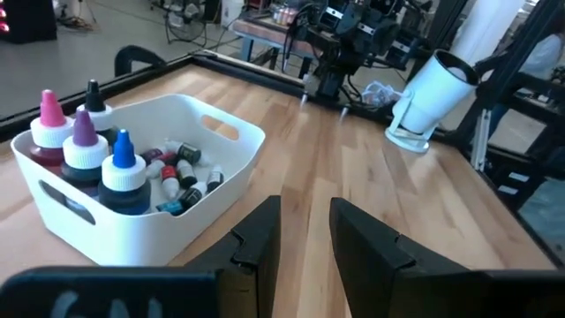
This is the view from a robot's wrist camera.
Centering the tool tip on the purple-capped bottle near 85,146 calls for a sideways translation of 15.1 cm left.
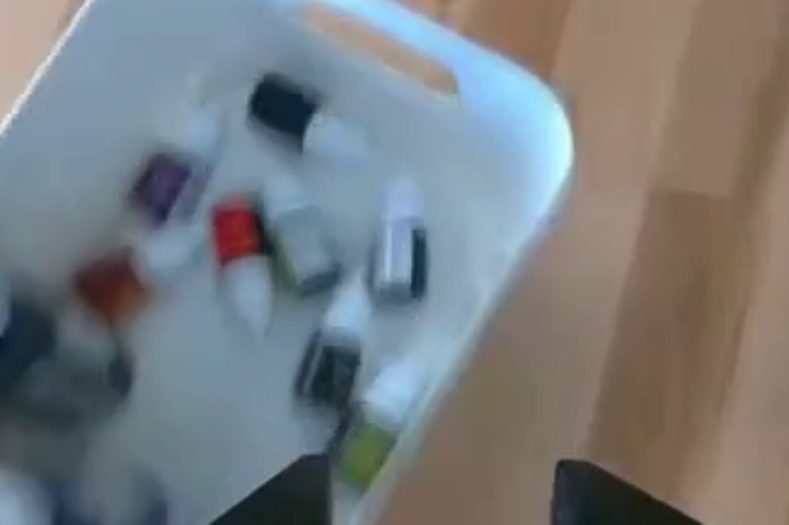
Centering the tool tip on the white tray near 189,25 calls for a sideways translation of 7.2 cm left.
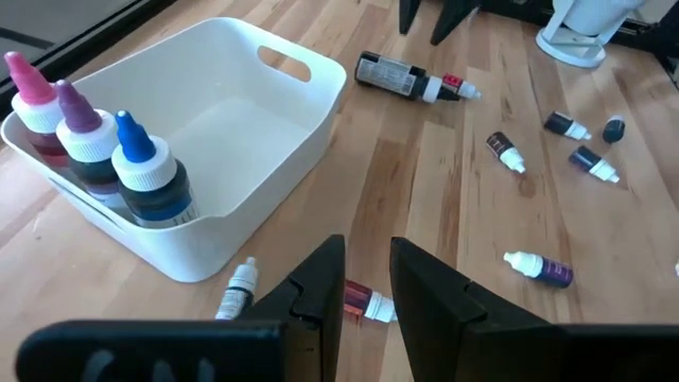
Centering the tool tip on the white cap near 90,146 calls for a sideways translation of 14.0 cm left.
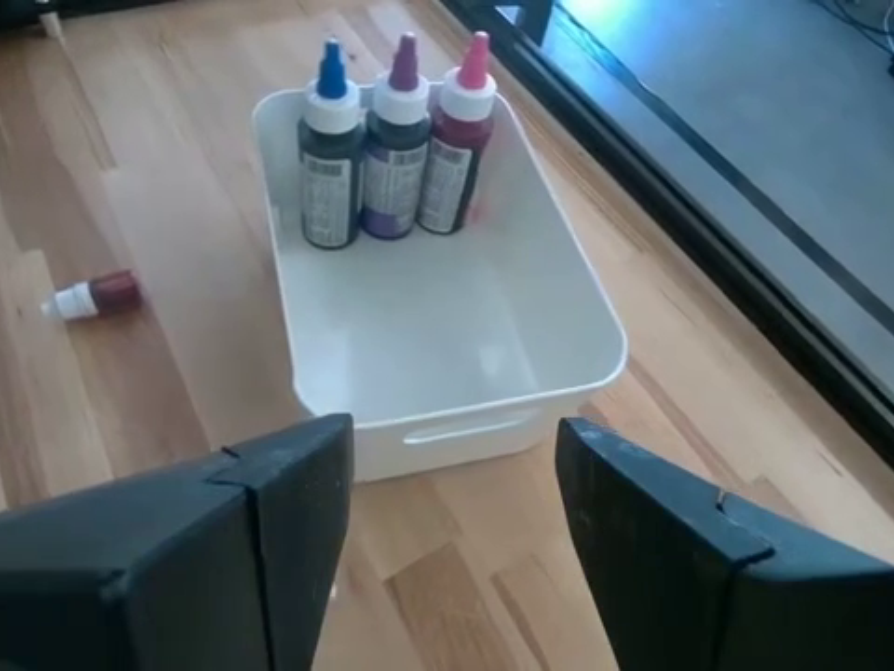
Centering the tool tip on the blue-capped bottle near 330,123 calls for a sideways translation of 4.8 cm left.
